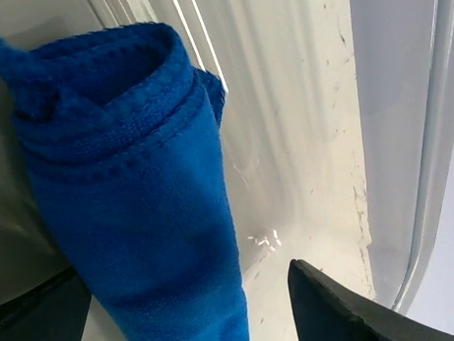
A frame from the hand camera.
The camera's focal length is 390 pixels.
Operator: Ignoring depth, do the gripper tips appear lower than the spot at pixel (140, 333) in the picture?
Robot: nope
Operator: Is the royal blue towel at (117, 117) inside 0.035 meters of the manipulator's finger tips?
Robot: nope
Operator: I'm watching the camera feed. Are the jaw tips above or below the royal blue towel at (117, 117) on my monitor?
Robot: below
